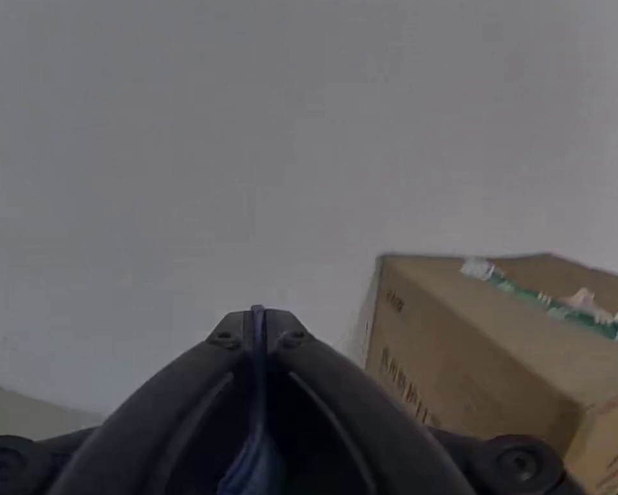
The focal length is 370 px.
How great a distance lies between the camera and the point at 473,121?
82.5cm

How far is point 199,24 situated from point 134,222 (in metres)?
0.468

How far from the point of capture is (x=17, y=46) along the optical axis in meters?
0.590

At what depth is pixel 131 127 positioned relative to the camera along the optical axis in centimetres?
69.6

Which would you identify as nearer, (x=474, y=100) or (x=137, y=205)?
(x=137, y=205)

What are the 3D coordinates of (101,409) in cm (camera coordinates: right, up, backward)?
(-52.3, -46.3, -82.7)

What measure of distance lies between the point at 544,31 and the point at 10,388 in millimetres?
1851

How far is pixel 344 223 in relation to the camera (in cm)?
82.8

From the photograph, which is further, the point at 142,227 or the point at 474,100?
the point at 474,100

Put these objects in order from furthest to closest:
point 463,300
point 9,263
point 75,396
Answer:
point 75,396 > point 9,263 > point 463,300

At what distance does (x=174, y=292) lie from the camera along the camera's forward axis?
0.796 meters

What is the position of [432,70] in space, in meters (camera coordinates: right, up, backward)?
(0.310, 0.406, -0.781)

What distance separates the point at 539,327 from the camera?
0.493 metres

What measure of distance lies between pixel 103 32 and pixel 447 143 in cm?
85.6

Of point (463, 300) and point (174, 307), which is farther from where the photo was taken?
point (174, 307)

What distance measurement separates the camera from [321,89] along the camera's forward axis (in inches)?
29.54

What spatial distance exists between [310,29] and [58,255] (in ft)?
2.605

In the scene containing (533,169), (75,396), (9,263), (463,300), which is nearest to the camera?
(463,300)

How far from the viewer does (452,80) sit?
2.606 ft

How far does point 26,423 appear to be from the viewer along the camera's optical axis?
2.249 ft

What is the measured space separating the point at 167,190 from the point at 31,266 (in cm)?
40.7

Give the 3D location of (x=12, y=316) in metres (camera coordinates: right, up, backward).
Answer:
(-0.746, -0.224, -0.737)

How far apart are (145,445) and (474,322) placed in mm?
514
